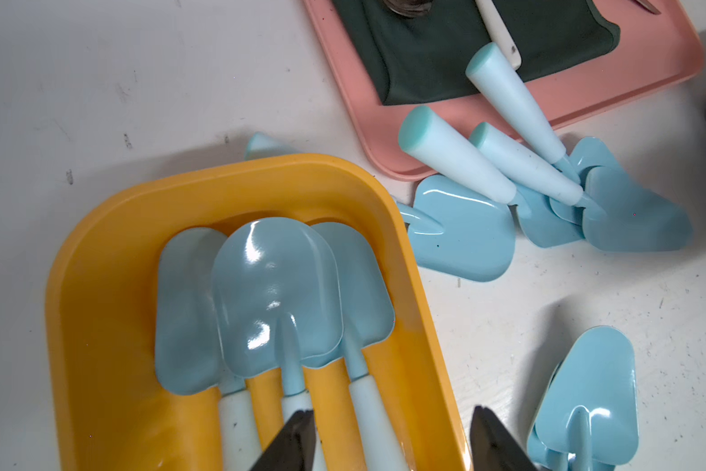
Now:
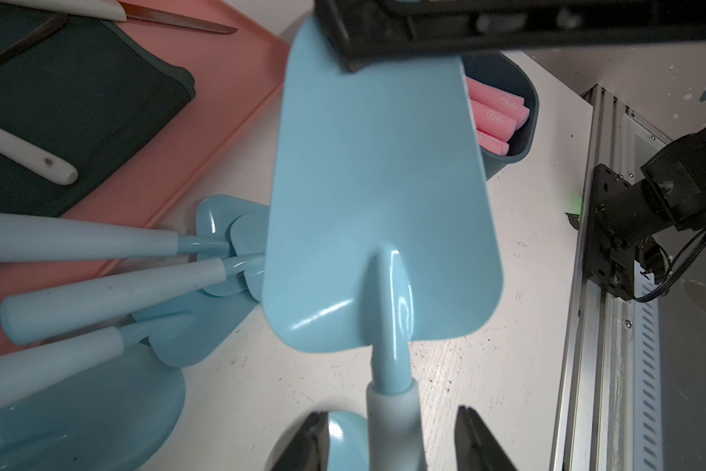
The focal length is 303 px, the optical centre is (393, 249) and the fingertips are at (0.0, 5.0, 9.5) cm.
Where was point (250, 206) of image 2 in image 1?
[613, 164]
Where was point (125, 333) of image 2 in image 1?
[515, 192]
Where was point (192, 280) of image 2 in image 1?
[562, 189]
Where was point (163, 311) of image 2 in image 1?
[523, 195]
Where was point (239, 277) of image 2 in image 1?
[577, 211]
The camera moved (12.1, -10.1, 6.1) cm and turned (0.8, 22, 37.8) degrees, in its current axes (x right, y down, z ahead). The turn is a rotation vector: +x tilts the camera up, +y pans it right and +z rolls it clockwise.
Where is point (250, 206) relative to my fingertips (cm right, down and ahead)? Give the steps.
Same point in image 1: (613, 164)
Lens distortion: small
Without the rotation = (613, 164) rotated by (-0.8, -22, -37.8) degrees = (396, 112)
Parallax in x = 396 − 250 = 146 px
Pixels from centre = 396 − 393 = 3 px
Depth = (focal length × move right − pixels from centre × move ahead) ÷ parallax = (303 × 12.1 − 3 × 6.1) ÷ 146 = (3666.3 − 18.3) ÷ 146 = 3648 ÷ 146 = 25.0 cm
Right of the camera = (x − centre x) × depth ÷ focal length = (250 − 393) × 25.0 ÷ 303 = -11.8 cm
Down from the camera = (y − centre y) × depth ÷ focal length = (206 − 249) × 25.0 ÷ 303 = -3.5 cm
Offset = (right, down, depth) − fingertips = (-11.8, -3.5, 25.0) − (0.0, 5.0, 9.5) = (-11.8, -8.5, 15.5) cm
Between the fingers? no
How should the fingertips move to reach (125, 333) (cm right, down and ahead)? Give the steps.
Same point in image 1: (515, 192)
Lens distortion: small
Without the rotation = (515, 192) rotated by (-0.8, -22, -37.8) degrees = (345, 175)
Parallax in x = 345 − 125 = 220 px
Pixels from centre = 345 − 393 = -48 px
Depth = (focal length × move right − pixels from centre × move ahead) ÷ parallax = (303 × 12.1 − (-48) × 6.1) ÷ 220 = (3666.3 − (-292.8)) ÷ 220 = 3959.1 ÷ 220 = 18.0 cm
Right of the camera ≈ -16.0 cm
Down from the camera ≈ 4.7 cm
Offset = (right, down, depth) − fingertips = (-16.0, 4.7, 18.0) − (0.0, 5.0, 9.5) = (-16.0, -0.3, 8.5) cm
Between the fingers? no
